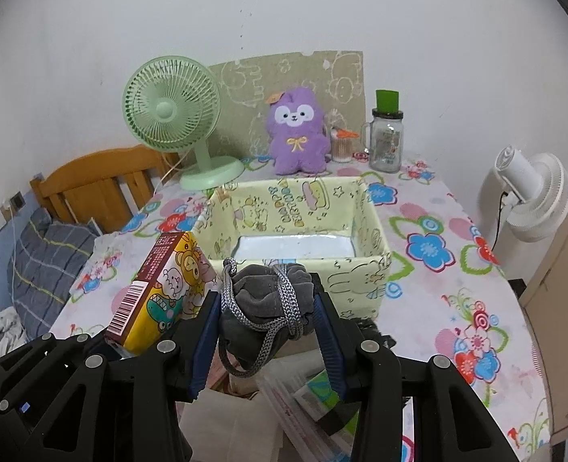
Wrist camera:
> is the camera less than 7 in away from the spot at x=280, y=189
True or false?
False.
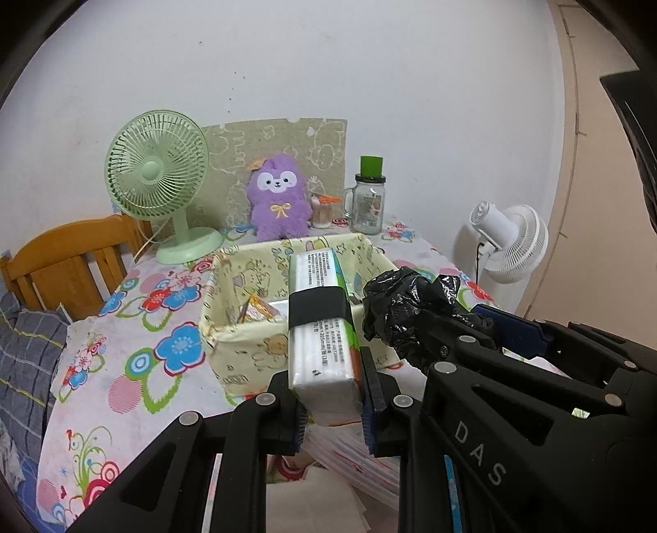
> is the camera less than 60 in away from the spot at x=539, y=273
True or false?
True.
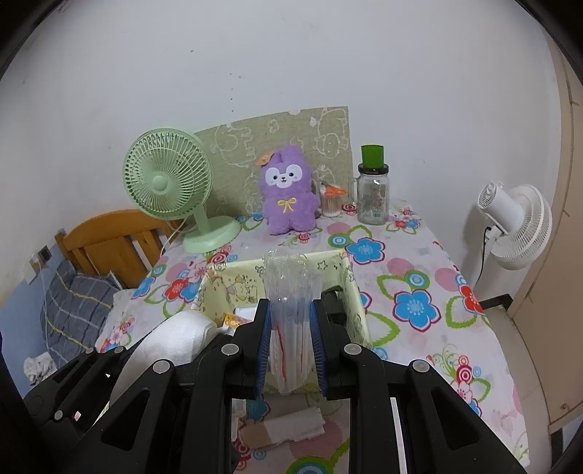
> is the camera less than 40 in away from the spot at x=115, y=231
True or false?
True.
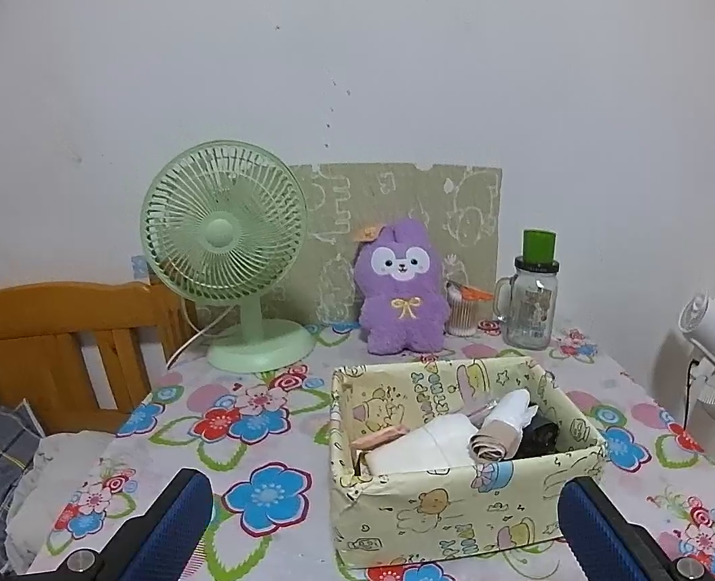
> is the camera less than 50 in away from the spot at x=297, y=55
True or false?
True.
